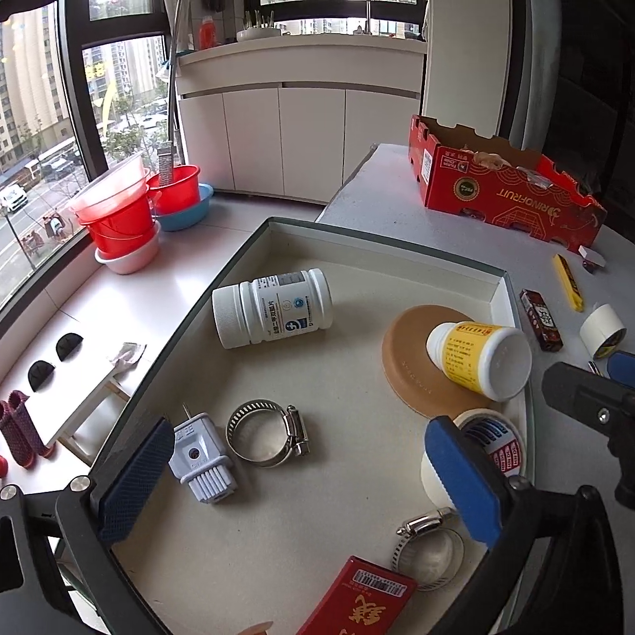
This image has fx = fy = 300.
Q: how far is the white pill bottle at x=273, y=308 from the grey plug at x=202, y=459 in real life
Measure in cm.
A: Best guess: 9.0 centimeters.
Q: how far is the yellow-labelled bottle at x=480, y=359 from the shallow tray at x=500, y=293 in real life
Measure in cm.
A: Best guess: 12.5 centimeters.
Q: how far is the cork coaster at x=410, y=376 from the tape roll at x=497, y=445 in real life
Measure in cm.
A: Best guess: 6.7 centimeters.
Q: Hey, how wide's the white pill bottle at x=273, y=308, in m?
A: roughly 0.037 meters
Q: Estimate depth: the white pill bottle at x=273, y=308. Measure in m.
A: I'd estimate 0.169 meters.
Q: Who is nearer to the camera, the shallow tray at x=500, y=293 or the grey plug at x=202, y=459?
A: The grey plug, by the look of it.
